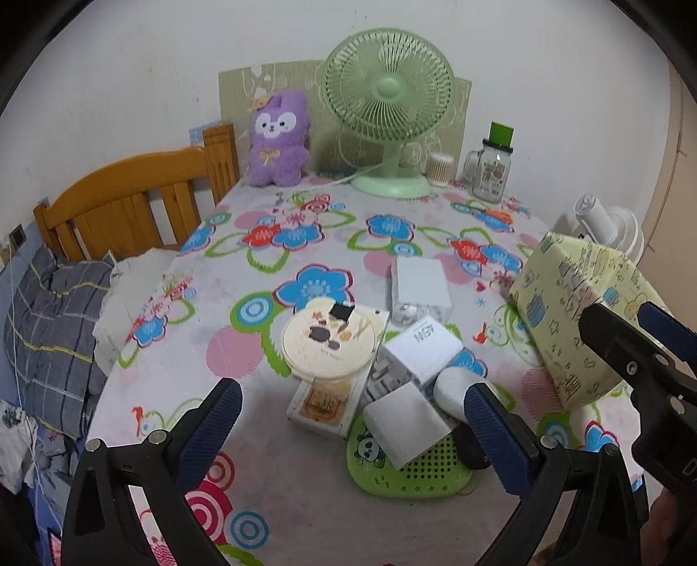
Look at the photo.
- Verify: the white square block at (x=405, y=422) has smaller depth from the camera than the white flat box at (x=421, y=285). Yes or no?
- Yes.
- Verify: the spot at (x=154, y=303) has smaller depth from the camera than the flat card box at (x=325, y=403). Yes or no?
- No.
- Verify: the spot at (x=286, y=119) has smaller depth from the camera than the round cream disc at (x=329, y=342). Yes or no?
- No.
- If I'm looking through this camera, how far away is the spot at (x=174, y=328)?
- Roughly 235 mm from the viewpoint.
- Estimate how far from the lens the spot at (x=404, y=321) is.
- It's roughly 251 mm from the lens.
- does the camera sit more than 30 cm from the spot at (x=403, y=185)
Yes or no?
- Yes.
